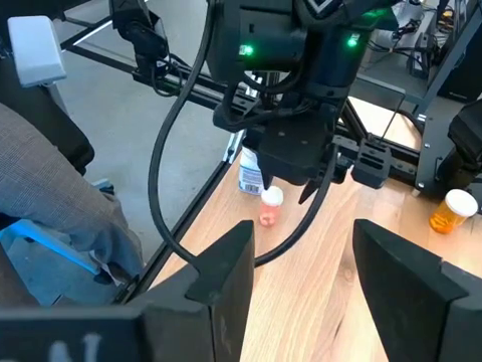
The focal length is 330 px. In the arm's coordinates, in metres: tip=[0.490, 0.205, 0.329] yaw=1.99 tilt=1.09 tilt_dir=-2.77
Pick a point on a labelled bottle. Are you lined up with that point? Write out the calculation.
Labelled bottle: at (249, 172)
Spot straight below the gripper: below the picture
Error right in the picture ~ -0.023 m
Error up in the picture ~ 0.240 m
Picture right, in the arm's axes = (cos(yaw), sin(yaw)) = (cos(1.99), sin(1.99)) = (-0.407, 0.913)
Picture up, in the arm's axes = (-sin(yaw), cos(yaw)) = (-0.913, -0.407)
Move = error right * picture right + error up * picture up = -0.023 * (-0.407, 0.913) + 0.240 * (-0.913, -0.407) = (-0.210, -0.119) m
Target = tip + move = (0.490, 0.205) + (-0.210, -0.119) = (0.280, 0.086) m
Length of the move = sqrt((-0.210)**2 + (-0.119)**2) = 0.241 m
Lined up (within 0.02 m)? 0.241 >= 0.02, so no
